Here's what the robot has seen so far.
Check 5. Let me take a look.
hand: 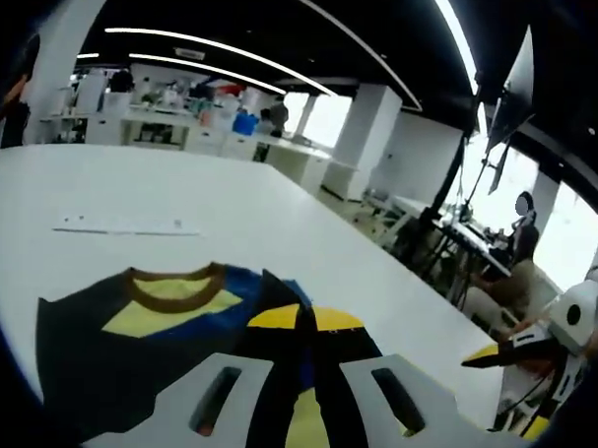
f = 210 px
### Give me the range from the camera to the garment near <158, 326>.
0.5 feet

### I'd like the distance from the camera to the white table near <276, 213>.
1.7 feet

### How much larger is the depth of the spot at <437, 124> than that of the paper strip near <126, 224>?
10.3 feet

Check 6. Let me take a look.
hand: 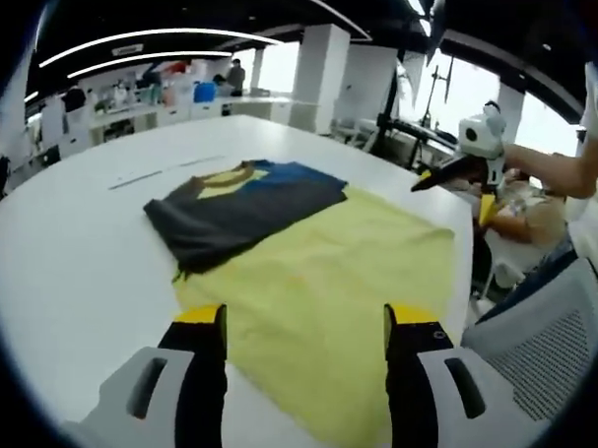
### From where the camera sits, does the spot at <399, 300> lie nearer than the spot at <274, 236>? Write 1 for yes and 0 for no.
1

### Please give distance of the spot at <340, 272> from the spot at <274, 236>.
0.3 feet

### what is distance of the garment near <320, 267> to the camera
0.7 feet

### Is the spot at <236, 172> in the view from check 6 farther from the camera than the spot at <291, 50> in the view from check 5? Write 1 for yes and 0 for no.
0

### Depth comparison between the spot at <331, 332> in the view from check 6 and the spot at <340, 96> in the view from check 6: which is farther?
The spot at <340, 96> in the view from check 6

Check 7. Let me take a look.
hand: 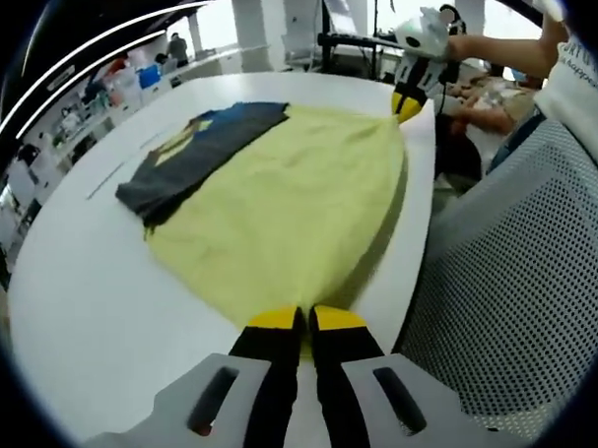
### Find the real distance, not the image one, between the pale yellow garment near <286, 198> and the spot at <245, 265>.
0.3 feet

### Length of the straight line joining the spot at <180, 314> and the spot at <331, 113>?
1.2 feet

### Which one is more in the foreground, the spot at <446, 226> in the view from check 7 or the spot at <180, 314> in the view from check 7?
The spot at <180, 314> in the view from check 7

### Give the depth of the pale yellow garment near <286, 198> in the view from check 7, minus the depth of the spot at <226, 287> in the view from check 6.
0.1 feet

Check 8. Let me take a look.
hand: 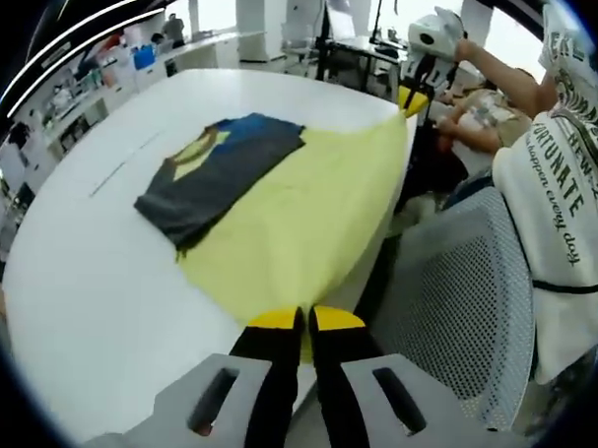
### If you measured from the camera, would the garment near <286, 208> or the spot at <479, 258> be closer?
The spot at <479, 258>

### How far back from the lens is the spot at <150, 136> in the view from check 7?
1.3 feet

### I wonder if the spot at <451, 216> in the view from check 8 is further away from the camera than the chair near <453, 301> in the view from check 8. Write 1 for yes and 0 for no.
1

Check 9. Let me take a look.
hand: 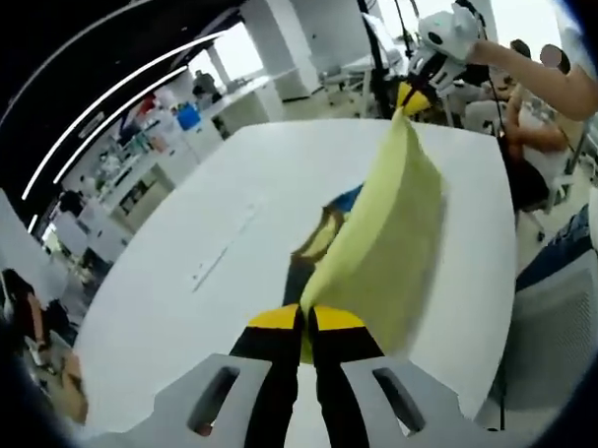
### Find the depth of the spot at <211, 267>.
1.5 feet

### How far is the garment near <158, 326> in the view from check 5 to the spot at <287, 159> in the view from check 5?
10.1 feet

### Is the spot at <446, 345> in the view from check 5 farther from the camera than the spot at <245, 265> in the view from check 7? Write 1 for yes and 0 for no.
1

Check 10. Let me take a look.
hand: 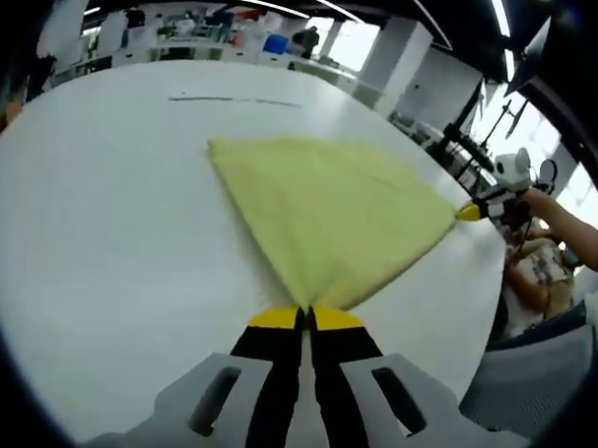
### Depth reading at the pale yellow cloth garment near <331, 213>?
0.7 feet

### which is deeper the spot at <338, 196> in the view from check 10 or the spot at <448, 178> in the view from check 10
The spot at <448, 178> in the view from check 10

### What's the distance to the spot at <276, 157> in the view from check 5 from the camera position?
10.5 feet

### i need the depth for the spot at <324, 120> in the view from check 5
16.6 feet

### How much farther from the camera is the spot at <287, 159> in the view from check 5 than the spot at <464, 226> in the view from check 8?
9.4 feet

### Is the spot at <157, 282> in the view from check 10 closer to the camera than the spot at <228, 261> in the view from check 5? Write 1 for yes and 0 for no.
1

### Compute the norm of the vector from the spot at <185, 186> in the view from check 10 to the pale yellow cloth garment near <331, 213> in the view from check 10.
0.5 feet

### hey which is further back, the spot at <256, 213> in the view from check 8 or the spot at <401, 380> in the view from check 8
The spot at <256, 213> in the view from check 8

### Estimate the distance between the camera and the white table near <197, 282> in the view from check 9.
1.4 feet

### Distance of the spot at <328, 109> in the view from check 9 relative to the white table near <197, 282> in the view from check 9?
10.4 feet

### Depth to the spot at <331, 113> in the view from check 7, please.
1.1 feet

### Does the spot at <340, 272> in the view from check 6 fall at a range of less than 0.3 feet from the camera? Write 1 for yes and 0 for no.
0

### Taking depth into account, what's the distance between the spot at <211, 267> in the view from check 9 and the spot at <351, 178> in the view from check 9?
1.3 feet

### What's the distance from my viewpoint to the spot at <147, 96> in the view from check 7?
4.9 feet

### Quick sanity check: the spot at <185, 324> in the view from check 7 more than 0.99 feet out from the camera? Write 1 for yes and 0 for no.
0

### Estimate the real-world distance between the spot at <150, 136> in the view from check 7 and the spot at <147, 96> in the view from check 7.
6.6 feet

